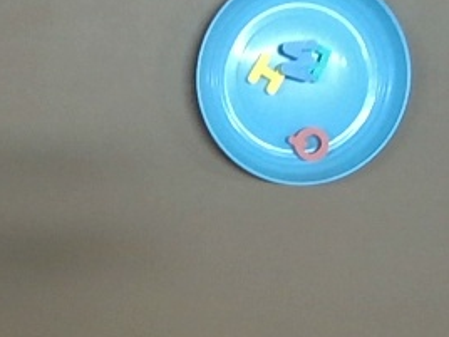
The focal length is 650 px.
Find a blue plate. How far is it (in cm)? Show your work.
Pixel: (302, 64)
Endpoints: (196, 77), (409, 77)
Apparent span = 409 - 196 = 213 px
Real span ~ 19.7 cm
Depth = focal length * real span / apparent span = 650 * 19.7 / 213 = 60.1 cm
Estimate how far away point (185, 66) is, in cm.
60.8
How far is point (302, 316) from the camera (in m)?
0.642
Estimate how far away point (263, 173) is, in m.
0.600
